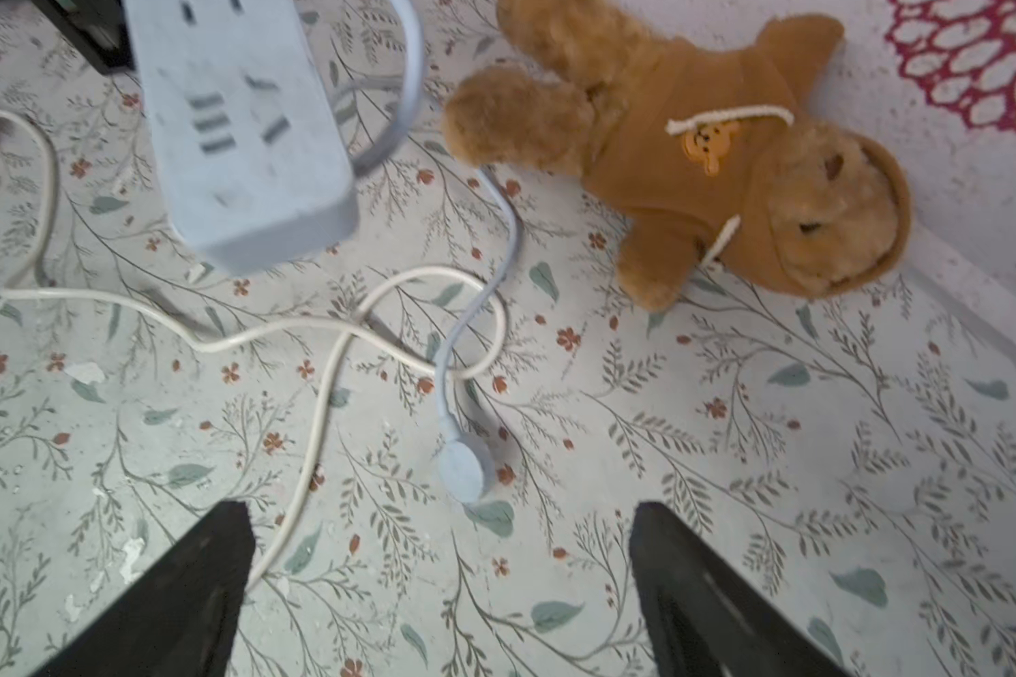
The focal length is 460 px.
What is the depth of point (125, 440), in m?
0.32
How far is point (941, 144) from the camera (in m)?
0.33
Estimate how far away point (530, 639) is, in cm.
27.5
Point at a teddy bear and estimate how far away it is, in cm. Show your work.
Location: (680, 129)
Endpoints: (455, 90), (909, 207)
Size in pixels = sqrt((909 - 455)^2 + (207 - 90)^2) = 469 px
Actual size ≈ 29.4 cm
Depth = focal length * actual size / size in pixels = 460 * 29.4 / 469 = 28.8 cm
